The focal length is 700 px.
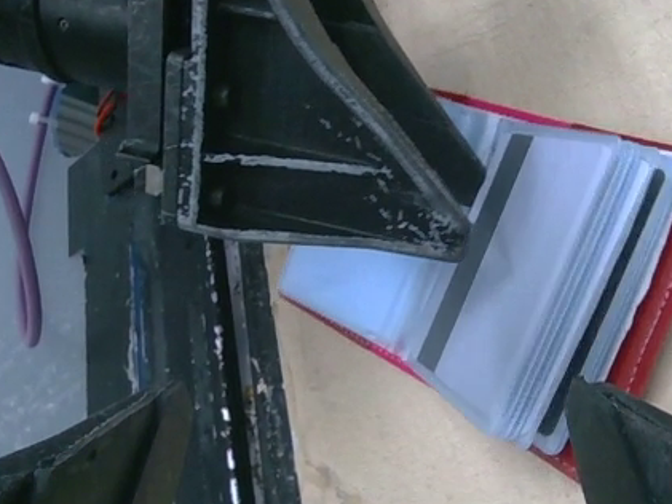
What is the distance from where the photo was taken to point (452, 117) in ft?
0.847

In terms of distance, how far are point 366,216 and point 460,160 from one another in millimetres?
54

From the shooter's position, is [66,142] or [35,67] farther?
[66,142]

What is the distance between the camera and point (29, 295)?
46.0cm

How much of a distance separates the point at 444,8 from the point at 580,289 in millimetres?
141

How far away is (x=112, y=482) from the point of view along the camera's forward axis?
0.356 ft

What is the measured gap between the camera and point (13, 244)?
1.654 feet

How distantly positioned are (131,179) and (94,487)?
32.4 centimetres

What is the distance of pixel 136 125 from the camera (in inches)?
7.73

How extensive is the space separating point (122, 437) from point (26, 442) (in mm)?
362

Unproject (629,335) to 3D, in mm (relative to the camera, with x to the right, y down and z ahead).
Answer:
(86, 24, 196)

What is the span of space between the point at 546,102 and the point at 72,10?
0.509 feet

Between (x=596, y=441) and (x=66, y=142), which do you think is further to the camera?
(x=66, y=142)

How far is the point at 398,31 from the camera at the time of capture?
298 mm

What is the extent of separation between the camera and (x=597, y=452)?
126 millimetres

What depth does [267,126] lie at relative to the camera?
19.4 centimetres

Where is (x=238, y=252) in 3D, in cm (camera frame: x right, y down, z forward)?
(-4.7, 0.0, 34.3)

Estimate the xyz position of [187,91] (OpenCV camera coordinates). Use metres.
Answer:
(-0.038, -0.041, 0.182)

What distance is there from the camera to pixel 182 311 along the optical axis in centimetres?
35.8

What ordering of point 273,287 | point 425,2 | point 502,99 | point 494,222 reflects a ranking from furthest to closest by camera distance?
point 273,287 > point 425,2 > point 502,99 > point 494,222

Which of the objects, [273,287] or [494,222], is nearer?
[494,222]

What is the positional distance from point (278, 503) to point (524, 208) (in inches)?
6.39

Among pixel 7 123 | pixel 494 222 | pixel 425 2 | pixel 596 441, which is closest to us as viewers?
pixel 596 441
